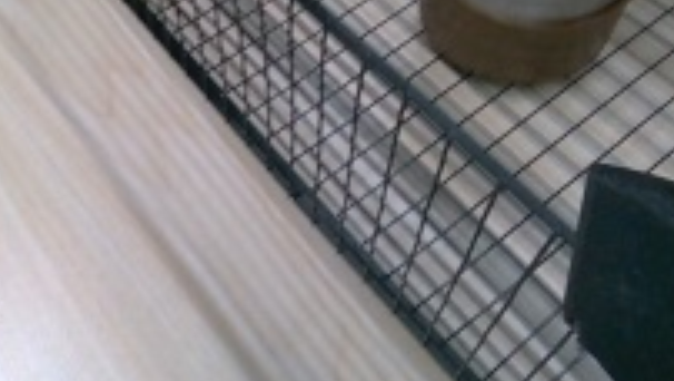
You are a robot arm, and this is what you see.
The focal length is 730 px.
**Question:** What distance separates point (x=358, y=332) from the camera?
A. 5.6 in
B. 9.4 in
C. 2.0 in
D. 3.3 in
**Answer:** B. 9.4 in

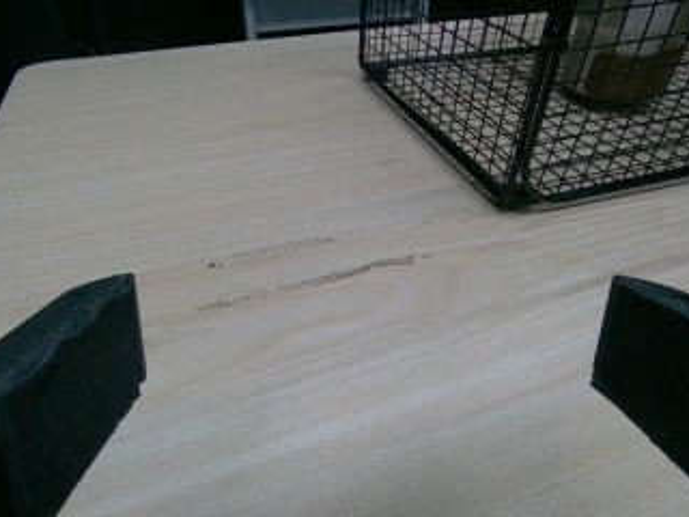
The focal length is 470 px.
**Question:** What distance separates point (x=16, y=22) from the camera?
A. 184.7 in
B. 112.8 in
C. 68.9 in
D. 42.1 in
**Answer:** D. 42.1 in

